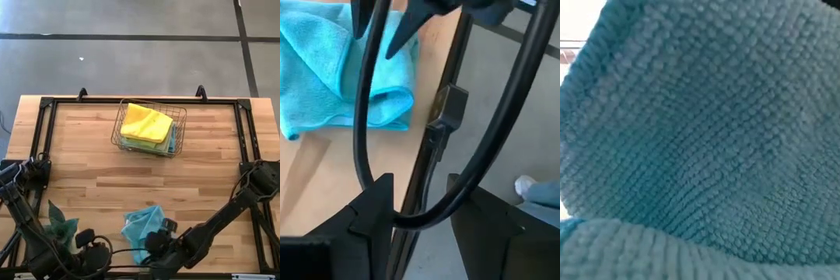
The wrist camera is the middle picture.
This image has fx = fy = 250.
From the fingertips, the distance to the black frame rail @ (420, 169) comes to 0.205 m.
